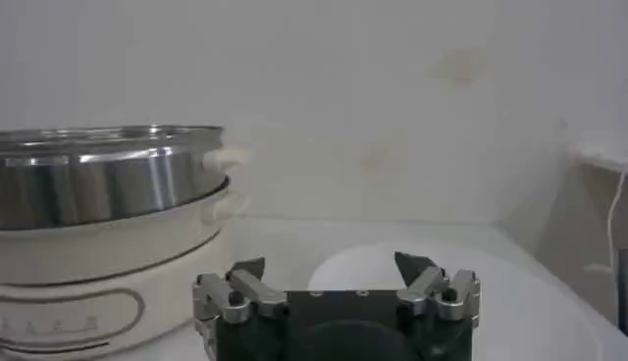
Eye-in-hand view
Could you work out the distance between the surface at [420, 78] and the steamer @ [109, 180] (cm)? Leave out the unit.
56.2
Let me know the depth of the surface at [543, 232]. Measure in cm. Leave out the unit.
68.4
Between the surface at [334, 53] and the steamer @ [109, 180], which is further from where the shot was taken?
surface at [334, 53]
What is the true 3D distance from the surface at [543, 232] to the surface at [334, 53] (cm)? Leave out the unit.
58.5
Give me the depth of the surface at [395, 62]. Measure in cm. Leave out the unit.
62.8
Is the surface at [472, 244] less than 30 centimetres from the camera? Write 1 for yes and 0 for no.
0
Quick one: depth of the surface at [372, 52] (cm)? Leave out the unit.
62.8
